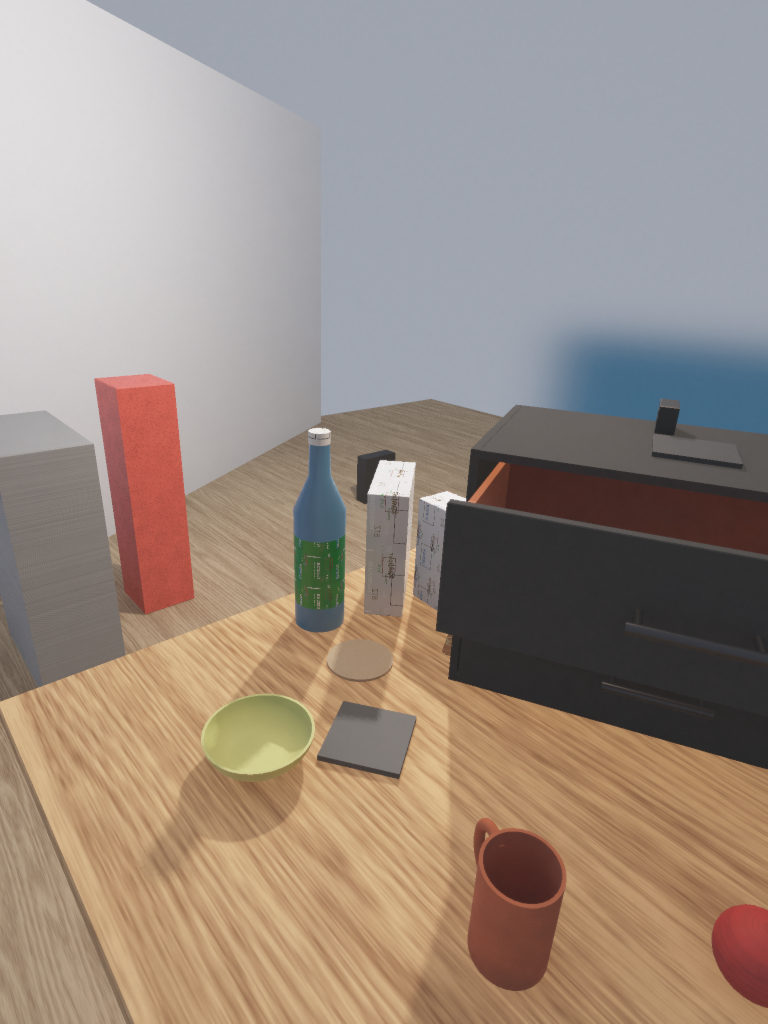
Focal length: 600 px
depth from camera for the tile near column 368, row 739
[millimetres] 689 millimetres
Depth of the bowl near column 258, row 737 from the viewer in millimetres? 689 millimetres
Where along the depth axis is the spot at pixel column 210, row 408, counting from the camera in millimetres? 4069 millimetres
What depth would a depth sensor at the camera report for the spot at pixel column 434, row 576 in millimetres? 952 millimetres
